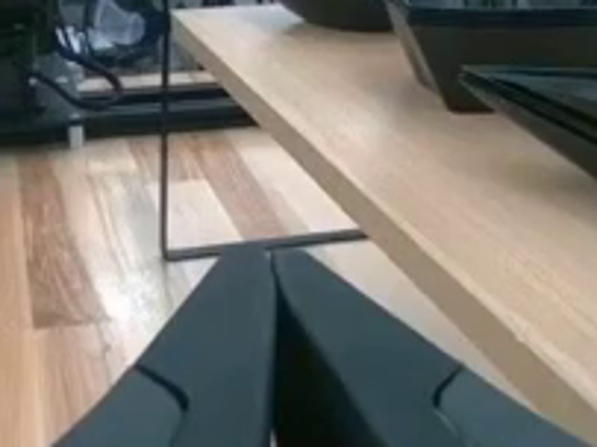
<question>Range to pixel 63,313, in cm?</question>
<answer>~49.4 centimetres</answer>
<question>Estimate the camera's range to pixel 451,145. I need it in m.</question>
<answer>~0.304 metres</answer>
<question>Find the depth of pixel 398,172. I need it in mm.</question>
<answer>~282 millimetres</answer>
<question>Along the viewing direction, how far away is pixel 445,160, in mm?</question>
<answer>~293 millimetres</answer>
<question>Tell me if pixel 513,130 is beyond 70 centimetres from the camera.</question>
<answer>no</answer>
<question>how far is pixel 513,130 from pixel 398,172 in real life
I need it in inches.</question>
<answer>~2.1 inches</answer>
